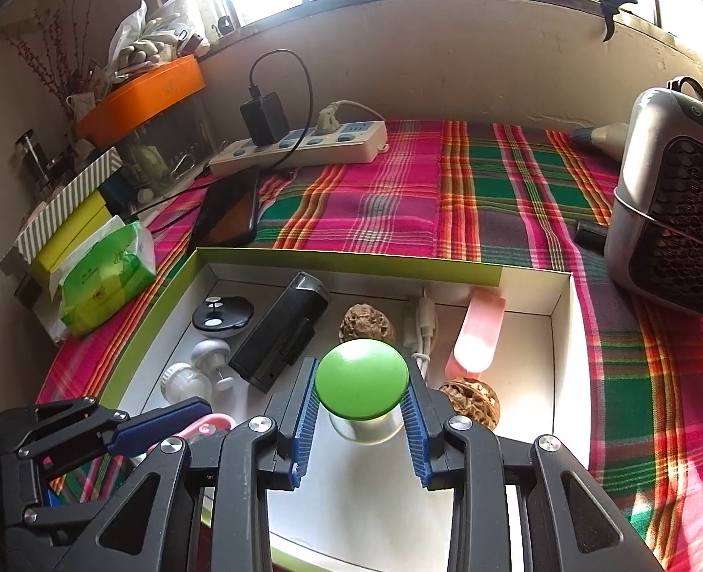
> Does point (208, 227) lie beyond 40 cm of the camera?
no
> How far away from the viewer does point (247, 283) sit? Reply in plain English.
By my estimate, point (247, 283) is 21.5 cm from the camera.
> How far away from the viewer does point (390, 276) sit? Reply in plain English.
Point (390, 276) appears at a camera distance of 16.0 cm.
